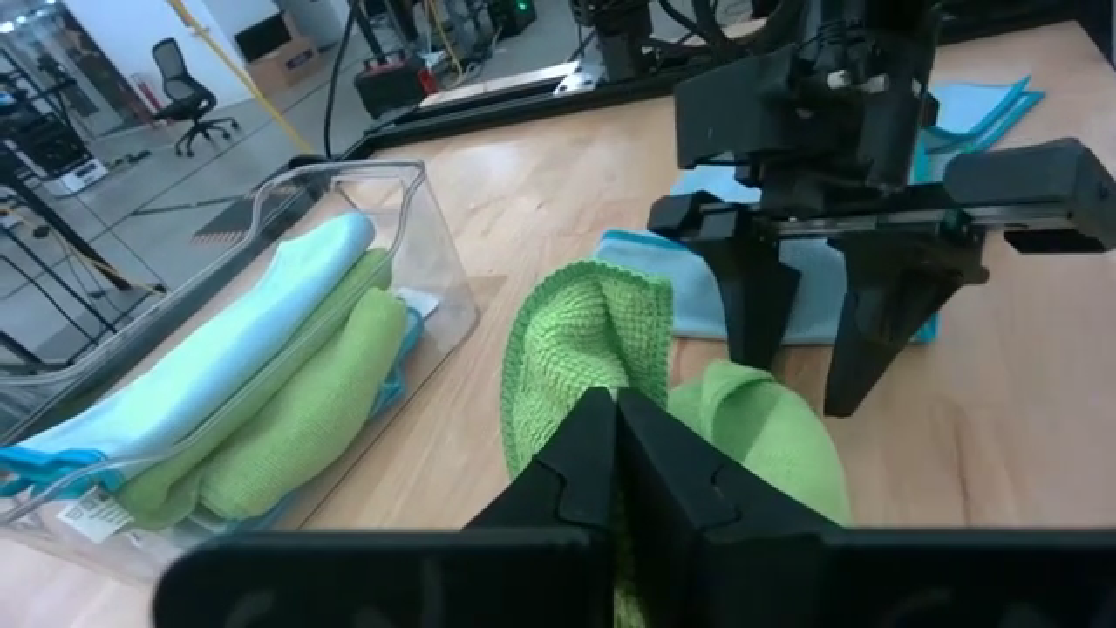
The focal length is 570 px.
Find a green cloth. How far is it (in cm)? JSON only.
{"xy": [157, 496], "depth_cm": 25.1}
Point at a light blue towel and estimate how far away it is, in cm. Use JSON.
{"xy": [136, 421], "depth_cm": 26.8}
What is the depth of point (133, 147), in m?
4.87
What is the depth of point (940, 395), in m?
0.23
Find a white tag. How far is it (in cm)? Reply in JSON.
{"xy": [95, 515], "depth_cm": 23.1}
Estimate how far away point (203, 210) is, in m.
3.80
